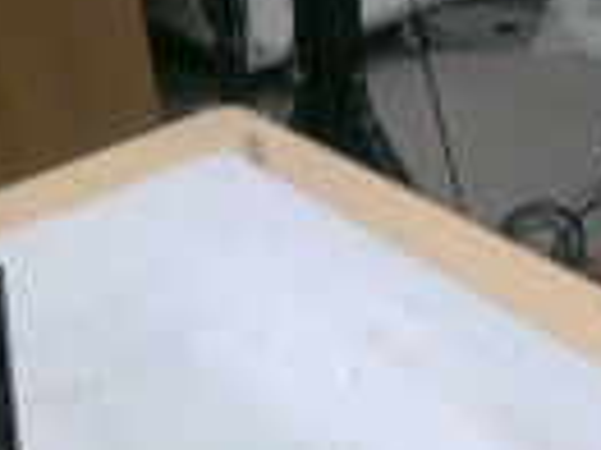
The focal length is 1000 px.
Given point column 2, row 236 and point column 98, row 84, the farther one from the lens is point column 98, row 84.
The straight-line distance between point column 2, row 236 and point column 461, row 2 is 246.3cm.
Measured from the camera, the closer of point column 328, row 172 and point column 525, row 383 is point column 525, row 383.
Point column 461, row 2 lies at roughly 294.7cm from the camera.
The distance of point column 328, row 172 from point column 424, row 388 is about 27.8cm.
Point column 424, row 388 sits 48.1cm from the camera.
